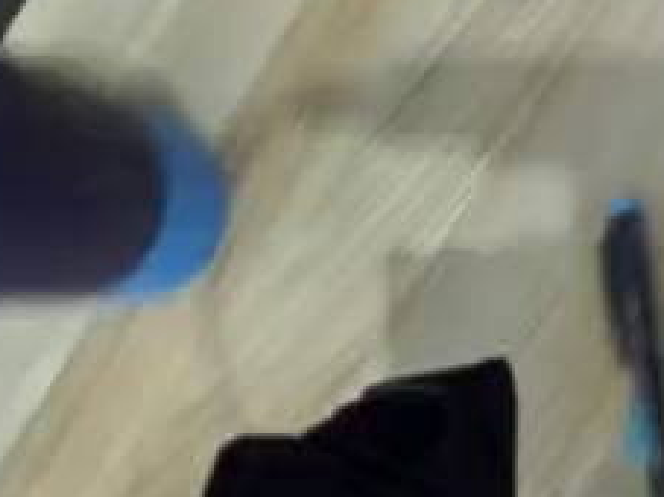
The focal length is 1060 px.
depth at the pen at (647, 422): 0.360 m.
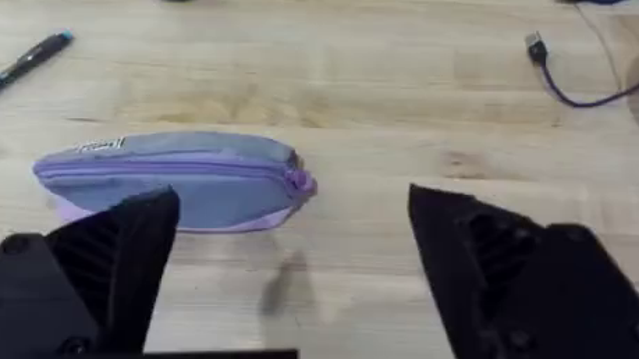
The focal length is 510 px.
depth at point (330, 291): 0.451 m.
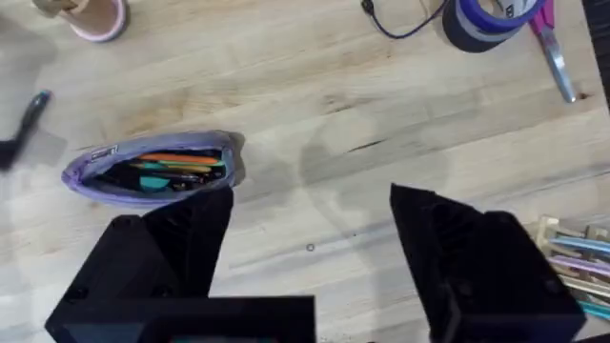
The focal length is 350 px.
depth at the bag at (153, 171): 0.461 m.
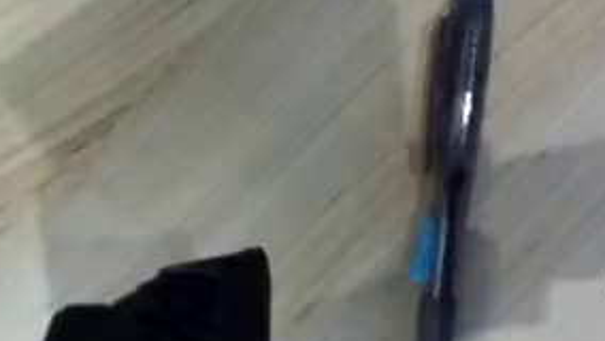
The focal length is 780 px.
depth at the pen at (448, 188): 0.242 m.
